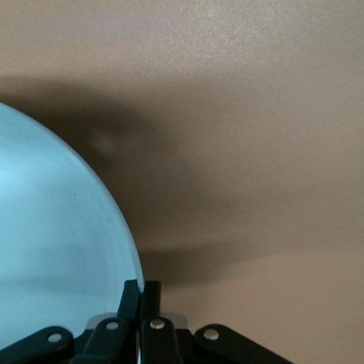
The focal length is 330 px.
[INFO] the point at [210, 247] camera depth: 20 centimeters.
[INFO] the point at [336, 359] depth value: 22 centimeters.
[INFO] the point at [307, 182] z distance from camera: 18 centimeters.
[INFO] the point at [69, 189] distance from viewpoint: 17 centimeters.
[INFO] estimated depth of the point at [215, 57]: 16 centimeters.
